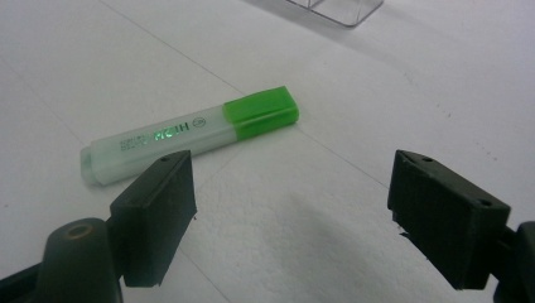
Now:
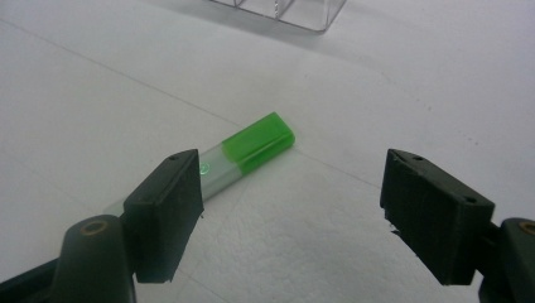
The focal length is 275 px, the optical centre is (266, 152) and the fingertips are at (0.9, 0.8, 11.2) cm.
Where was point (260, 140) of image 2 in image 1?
[262, 108]
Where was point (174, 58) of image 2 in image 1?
[201, 27]
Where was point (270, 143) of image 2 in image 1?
[272, 113]
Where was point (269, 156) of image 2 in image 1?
[268, 127]
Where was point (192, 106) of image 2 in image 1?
[205, 70]
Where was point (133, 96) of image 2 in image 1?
[152, 53]
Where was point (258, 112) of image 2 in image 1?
[268, 87]
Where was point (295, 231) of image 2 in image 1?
[278, 205]
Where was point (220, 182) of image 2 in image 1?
[212, 139]
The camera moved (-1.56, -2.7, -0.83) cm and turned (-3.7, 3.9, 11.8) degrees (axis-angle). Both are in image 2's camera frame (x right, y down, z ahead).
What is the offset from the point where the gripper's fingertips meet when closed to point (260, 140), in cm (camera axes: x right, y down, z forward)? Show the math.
In image 1: (262, 108)
Lens distortion: small
Corrected for the turn = (262, 108) rotated by (3.7, -3.9, -11.8) degrees = (232, 93)
Shift in y = 93 − 140 = -47 px
Pixels from centre = 93 − 152 = -59 px
Depth = (focal length × move down − pixels from centre × move ahead) / shift = (275 × (-2.7) − (-59) × (-0.83)) / (-47) = (-742.5 − 48.97) / (-47) = -791.47 / (-47) = 16.8 cm
Right of the camera = (x − centre x) × depth / focal length = (260 − 266) × 16.8 / 275 = -0.4 cm
Down from the camera = (y − centre y) × depth / focal length = (140 − 152) × 16.8 / 275 = -0.7 cm
From the fingertips = (right, down, depth) − fingertips = (-0.4, -0.7, 16.8) − (0.9, 0.8, 11.2) = (-1.3, -1.5, 5.6) cm
Is that point where the fingertips would close? no
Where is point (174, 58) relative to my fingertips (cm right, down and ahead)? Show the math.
In image 1: (201, 27)
Lens distortion: small
Corrected for the turn = (201, 27) rotated by (3.7, -3.9, -11.8) degrees = (151, 21)
Shift in y = 21 − 58 = -37 px
Pixels from centre = 21 − 152 = -131 px
Depth = (focal length × move down − pixels from centre × move ahead) / shift = (275 × (-2.7) − (-131) × (-0.83)) / (-37) = (-742.5 − 108.73) / (-37) = -851.23 / (-37) = 23.0 cm
Right of the camera = (x − centre x) × depth / focal length = (174 − 266) × 23.0 / 275 = -7.7 cm
Down from the camera = (y − centre y) × depth / focal length = (58 − 152) × 23.0 / 275 = -7.9 cm
From the fingertips = (right, down, depth) − fingertips = (-7.7, -7.9, 23.0) − (0.9, 0.8, 11.2) = (-8.6, -8.7, 11.8) cm
Is that point where the fingertips would close? no
